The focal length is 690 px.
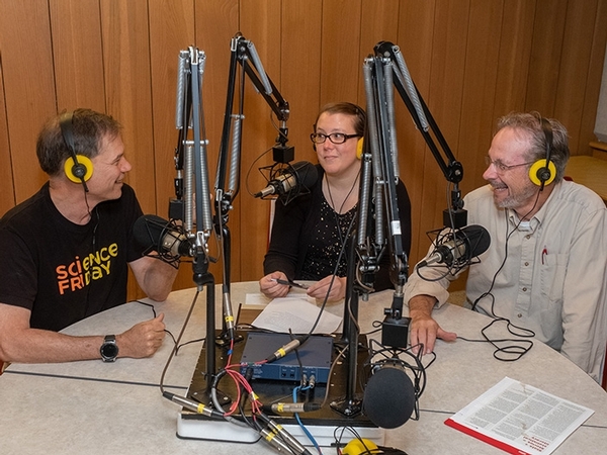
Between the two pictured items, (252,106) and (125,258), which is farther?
(252,106)

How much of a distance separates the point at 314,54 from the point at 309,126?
35 centimetres

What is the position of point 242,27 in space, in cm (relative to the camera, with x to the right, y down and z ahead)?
(-27, -90, 309)

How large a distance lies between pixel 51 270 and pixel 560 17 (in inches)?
129

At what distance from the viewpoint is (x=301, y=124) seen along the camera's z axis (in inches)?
133

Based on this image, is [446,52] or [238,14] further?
[446,52]

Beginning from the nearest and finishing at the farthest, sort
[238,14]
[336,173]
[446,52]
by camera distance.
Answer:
[336,173], [238,14], [446,52]

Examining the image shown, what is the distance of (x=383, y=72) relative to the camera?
140 centimetres

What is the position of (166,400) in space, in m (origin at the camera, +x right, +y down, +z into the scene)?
(-0.33, 0.42, 1.66)

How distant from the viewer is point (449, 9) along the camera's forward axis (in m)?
3.66

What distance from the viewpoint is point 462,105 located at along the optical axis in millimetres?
3857

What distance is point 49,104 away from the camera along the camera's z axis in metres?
2.71

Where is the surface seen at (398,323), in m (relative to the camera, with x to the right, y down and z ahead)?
(0.18, 0.18, 1.32)

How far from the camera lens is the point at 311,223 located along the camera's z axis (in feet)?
8.67

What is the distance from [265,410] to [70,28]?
1859 mm

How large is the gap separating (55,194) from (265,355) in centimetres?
93

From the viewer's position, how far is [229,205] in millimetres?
1746

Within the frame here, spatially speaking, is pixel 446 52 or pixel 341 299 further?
pixel 446 52

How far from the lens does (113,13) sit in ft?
9.11

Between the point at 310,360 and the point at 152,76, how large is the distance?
172cm

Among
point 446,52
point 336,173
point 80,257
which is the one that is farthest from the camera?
point 446,52

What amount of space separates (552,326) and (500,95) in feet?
6.56

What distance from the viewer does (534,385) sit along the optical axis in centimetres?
179
